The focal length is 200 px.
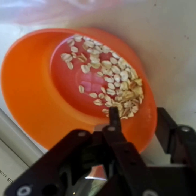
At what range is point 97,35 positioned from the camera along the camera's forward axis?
0.120 meters

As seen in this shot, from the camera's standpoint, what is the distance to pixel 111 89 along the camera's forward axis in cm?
17.7

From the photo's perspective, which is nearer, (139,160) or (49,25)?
(139,160)

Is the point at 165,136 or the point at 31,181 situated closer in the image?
the point at 31,181

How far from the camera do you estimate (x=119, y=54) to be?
0.111 meters

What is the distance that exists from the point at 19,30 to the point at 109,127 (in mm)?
125

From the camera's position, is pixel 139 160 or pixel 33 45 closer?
pixel 139 160

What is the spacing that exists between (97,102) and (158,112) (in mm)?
60

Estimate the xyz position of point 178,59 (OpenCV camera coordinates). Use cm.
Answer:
(6.0, -2.9, 15.0)

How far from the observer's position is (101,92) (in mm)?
182

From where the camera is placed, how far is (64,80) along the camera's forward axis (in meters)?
0.188

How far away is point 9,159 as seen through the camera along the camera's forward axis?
27.5 cm

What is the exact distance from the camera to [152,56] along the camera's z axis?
0.509 feet

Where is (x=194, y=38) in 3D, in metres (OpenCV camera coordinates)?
(0.067, -0.041, 0.139)

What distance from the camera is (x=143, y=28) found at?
5.75 inches

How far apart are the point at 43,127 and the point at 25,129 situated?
0.057ft

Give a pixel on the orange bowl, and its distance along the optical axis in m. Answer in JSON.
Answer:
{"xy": [30, 81], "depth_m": 0.173}
